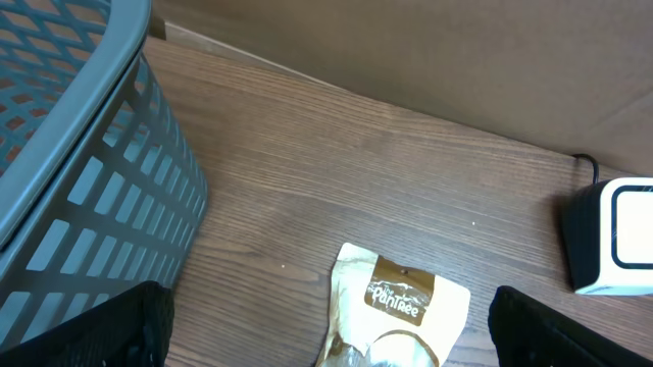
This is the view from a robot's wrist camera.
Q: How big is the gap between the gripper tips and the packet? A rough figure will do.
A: 294 millimeters
